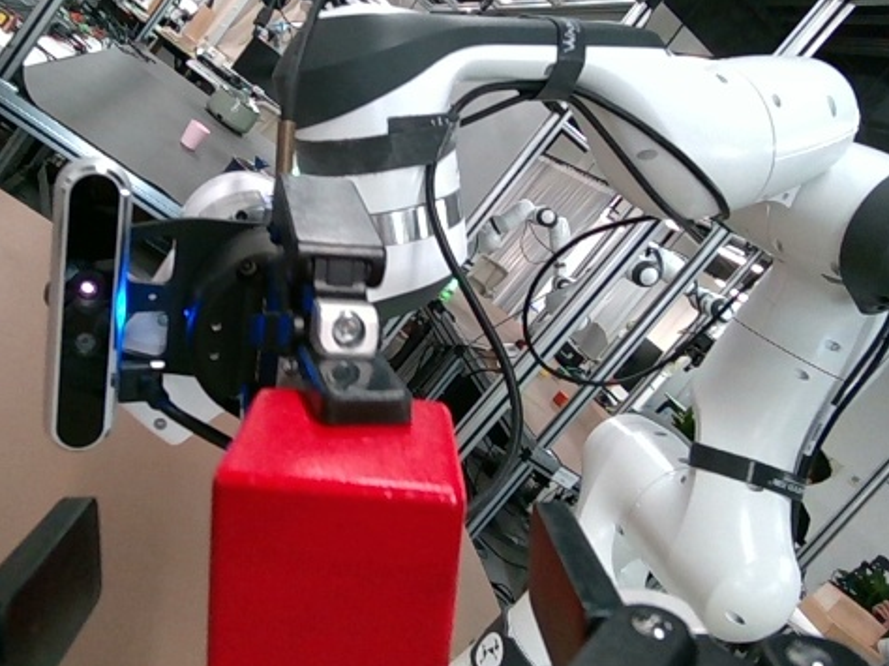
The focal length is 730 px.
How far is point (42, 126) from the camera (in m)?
1.893
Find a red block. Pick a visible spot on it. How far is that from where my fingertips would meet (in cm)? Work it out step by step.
Where the fingertips would meet: at (318, 515), depth ≈ 16.4 cm
Red block: at (334, 518), depth ≈ 14.1 cm
Ahead = object depth - fingertip depth = 14.1 - 16.4 = -2.3 cm
Right of the fingertips ≈ 0.5 cm
Down from the fingertips ≈ -0.8 cm
Distance = √(ahead² + right² + down²) = √((-2.3)² + 0.5² + (-0.8)²) = 2.5 cm
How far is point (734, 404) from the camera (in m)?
0.641
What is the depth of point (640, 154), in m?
0.488
